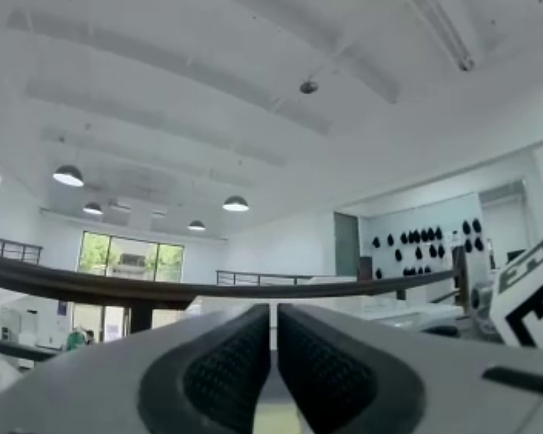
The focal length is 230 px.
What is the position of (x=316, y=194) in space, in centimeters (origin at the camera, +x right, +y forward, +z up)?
(91.2, 467.4, 44.7)

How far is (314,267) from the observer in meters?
4.85

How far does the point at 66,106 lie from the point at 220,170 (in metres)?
3.54

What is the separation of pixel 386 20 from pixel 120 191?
6.99 metres

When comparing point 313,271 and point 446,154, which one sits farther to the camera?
point 313,271

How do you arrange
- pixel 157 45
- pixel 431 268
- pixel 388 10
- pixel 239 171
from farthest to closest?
pixel 239 171 → pixel 431 268 → pixel 157 45 → pixel 388 10

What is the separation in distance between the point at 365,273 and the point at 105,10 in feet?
16.82

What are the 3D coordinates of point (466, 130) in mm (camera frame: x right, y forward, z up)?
(2657, 2455, 1094)

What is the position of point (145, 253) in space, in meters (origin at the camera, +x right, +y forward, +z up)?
(-3.556, 6.142, -1.093)

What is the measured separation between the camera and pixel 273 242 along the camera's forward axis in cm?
596.3

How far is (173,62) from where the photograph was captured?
103.37 inches

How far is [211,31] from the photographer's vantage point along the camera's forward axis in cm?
221.8

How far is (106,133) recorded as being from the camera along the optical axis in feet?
12.84

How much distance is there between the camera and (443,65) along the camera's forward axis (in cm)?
232.9

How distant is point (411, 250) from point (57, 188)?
9.01 m

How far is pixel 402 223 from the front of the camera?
15.811 ft

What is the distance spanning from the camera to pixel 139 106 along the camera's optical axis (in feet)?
11.41

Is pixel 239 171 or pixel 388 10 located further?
pixel 239 171

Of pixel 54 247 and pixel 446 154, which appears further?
pixel 54 247

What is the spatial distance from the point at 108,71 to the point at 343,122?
405.4 cm

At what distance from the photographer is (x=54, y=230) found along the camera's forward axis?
504.3 cm

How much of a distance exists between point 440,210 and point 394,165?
1.81 m

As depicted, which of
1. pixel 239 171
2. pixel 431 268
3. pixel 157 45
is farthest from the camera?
pixel 239 171
